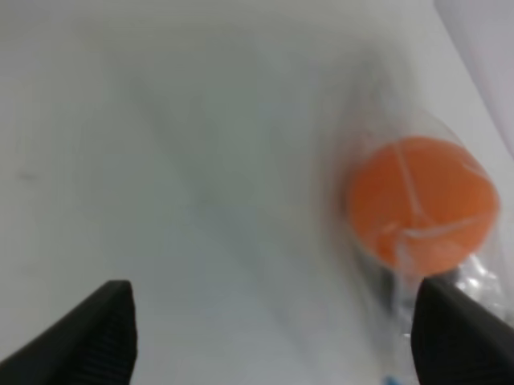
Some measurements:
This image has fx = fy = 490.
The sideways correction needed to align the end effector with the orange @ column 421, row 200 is 7 cm to the right.
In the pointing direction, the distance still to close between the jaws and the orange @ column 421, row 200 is 11 cm.
